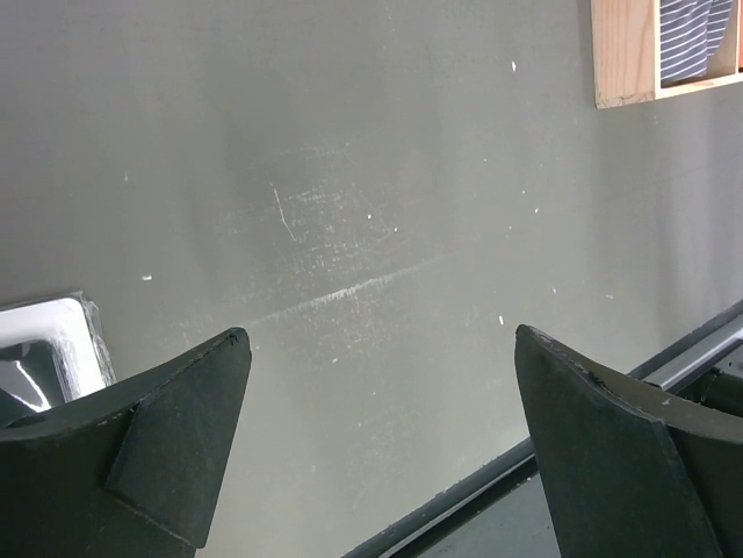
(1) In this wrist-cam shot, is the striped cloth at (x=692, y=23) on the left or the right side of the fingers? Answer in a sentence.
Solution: The striped cloth at (x=692, y=23) is positioned to the gripper's right.
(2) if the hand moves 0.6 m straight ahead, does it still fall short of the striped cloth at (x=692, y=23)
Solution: no
